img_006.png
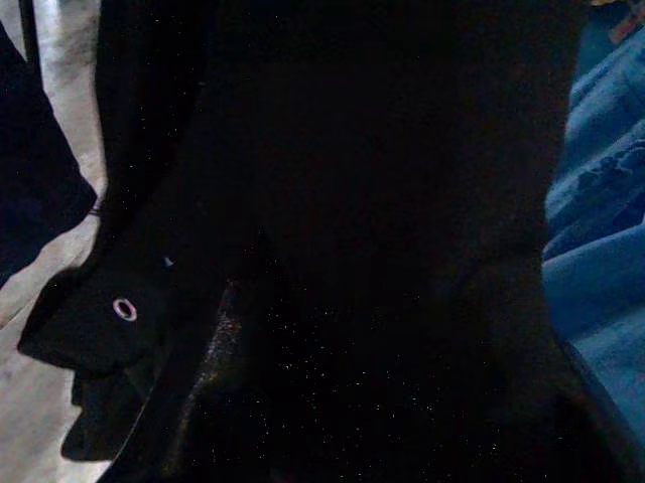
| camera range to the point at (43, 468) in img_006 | 0.629 m |
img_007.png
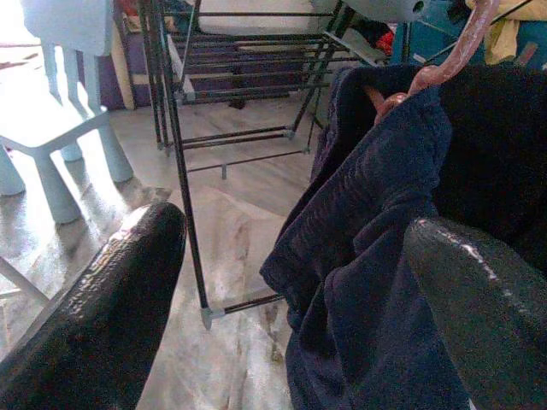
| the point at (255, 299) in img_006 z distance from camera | 0.069 m |
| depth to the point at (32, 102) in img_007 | 1.073 m |
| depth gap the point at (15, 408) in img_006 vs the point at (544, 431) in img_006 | 0.592 m |
